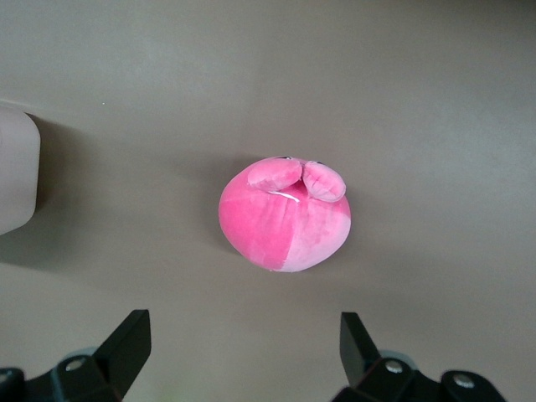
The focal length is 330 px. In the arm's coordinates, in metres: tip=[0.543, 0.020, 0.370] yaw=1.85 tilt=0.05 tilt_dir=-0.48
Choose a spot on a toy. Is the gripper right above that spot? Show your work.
Toy: at (286, 208)
Where the gripper would land: (266, 220)
Error right in the image ≈ 0.024 m
Error up in the image ≈ 0.016 m
Image right, in the arm's axes = (cos(yaw), sin(yaw)) = (cos(1.85), sin(1.85)) = (-0.276, 0.961)
Image up, in the arm's axes = (-sin(yaw), cos(yaw)) = (-0.961, -0.276)
Move = error right × image right + error up × image up = 0.024 × (-0.276, 0.961) + 0.016 × (-0.961, -0.276) = (-0.022, 0.019) m
Goal = tip + move = (0.543, 0.020) + (-0.022, 0.019) = (0.521, 0.039) m
Distance to move = √((-0.022)² + 0.019²) = 0.029 m
Lined up (within 0.02 m)? 0.029 ≥ 0.02, so no
